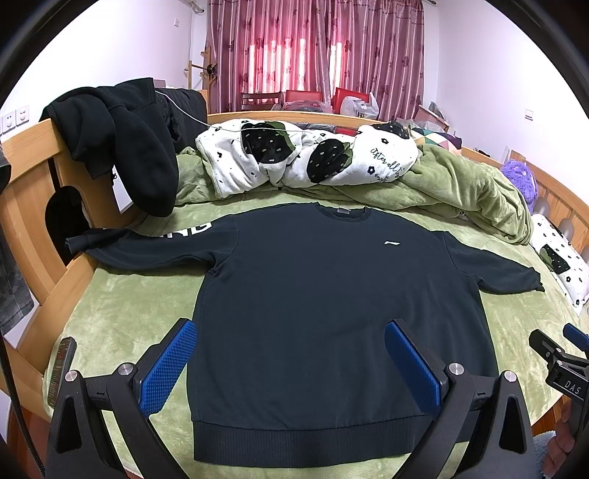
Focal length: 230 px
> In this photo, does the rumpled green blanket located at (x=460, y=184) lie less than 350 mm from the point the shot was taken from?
no
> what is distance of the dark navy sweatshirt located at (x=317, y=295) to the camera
From where the picture was taken, the dark navy sweatshirt located at (x=317, y=295) is about 400 mm away.
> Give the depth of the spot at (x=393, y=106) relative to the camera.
The estimated depth of the spot at (x=393, y=106) from the camera is 1930 mm.
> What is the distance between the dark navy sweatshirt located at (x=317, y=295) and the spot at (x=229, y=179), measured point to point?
In the real scene, the dark navy sweatshirt located at (x=317, y=295) and the spot at (x=229, y=179) are separated by 451 mm, point to point.
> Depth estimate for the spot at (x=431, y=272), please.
The z-distance from the camera to the spot at (x=431, y=272) is 455 mm.
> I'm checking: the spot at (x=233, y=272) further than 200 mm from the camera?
yes
